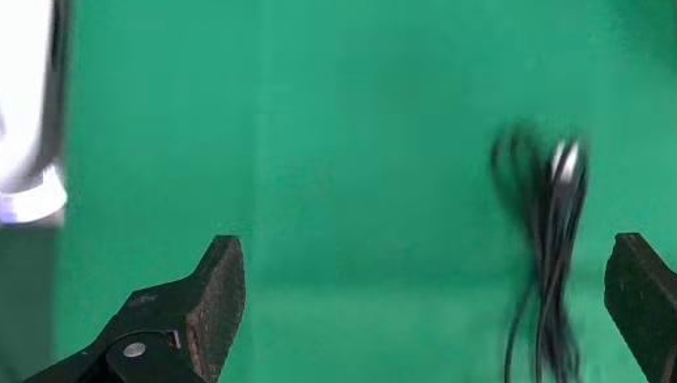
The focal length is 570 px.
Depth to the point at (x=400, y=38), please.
roughly 31.6 cm
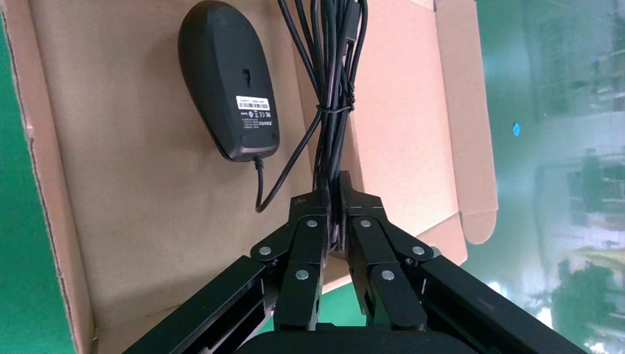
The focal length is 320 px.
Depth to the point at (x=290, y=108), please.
roughly 26.0 cm
